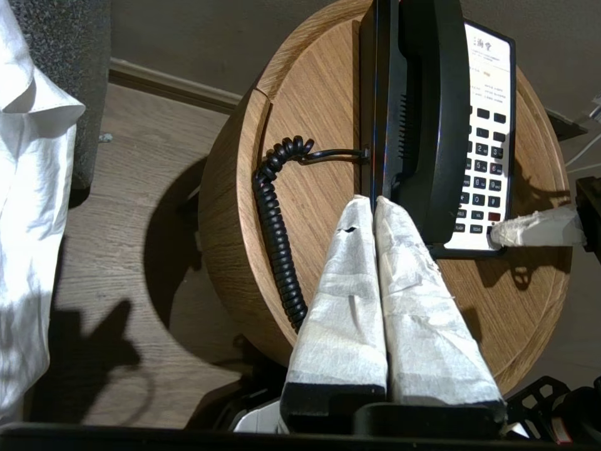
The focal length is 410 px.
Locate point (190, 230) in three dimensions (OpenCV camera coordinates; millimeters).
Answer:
(-228, 9, 869)

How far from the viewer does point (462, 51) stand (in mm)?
302

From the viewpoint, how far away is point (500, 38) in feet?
1.203

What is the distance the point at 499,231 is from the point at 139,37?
2.078 feet

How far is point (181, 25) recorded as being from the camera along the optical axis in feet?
2.119

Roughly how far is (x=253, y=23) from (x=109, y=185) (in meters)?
0.417

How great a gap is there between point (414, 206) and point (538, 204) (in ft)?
0.767

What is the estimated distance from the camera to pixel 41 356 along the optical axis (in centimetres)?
29.6

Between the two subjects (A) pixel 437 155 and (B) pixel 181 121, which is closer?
(A) pixel 437 155

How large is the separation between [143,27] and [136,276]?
0.446 meters

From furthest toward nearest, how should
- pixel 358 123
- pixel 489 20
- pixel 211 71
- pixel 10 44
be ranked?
pixel 211 71
pixel 489 20
pixel 358 123
pixel 10 44

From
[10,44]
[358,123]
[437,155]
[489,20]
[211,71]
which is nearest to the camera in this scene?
[10,44]

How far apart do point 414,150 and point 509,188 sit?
0.425 ft

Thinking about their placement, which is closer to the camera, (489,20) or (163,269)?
(489,20)

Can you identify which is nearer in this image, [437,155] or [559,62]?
[437,155]

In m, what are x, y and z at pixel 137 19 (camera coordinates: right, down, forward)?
(-0.247, -0.314, 0.640)

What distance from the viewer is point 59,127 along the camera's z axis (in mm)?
240

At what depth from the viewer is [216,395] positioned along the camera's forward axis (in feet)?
2.819

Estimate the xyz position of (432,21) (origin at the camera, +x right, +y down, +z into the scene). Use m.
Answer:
(0.099, -0.152, 0.296)

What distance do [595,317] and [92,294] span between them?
1089mm

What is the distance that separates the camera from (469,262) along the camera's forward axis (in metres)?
0.406

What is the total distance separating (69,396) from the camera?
75.7 cm

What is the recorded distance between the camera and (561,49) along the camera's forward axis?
1.861 ft
